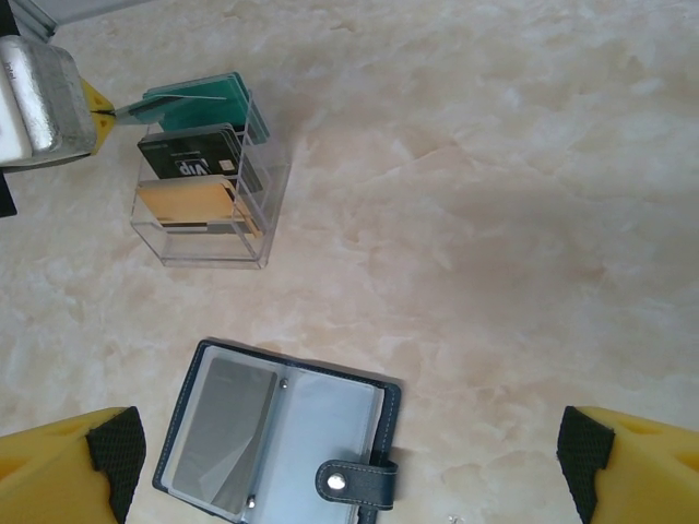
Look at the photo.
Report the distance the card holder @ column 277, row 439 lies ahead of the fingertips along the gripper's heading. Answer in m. 0.123
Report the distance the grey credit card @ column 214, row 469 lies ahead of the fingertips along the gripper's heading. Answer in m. 0.120
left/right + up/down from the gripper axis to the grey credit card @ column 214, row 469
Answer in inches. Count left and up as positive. (3.4, -6.4)
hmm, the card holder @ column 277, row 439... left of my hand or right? left
